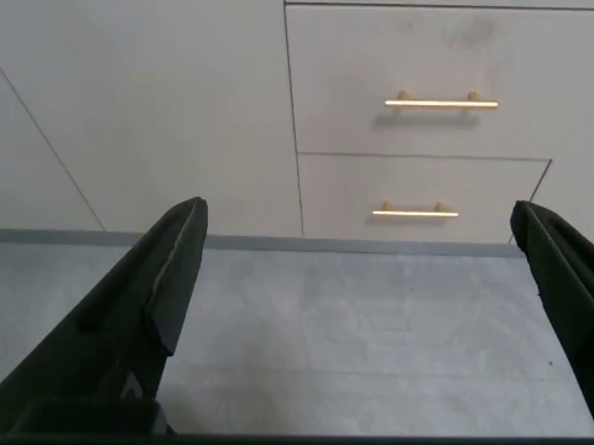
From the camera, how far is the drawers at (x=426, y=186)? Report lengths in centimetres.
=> Close to 66.2 cm.
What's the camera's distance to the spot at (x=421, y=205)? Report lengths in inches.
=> Depth: 27.4 in.
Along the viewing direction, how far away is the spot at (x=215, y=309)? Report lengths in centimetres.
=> 80.8 cm or so.
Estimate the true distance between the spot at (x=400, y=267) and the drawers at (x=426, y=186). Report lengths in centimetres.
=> Looks like 24.3 cm.
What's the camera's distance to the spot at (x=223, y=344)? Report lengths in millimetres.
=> 759 mm, roughly.
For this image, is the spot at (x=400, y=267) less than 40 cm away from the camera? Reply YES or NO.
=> NO
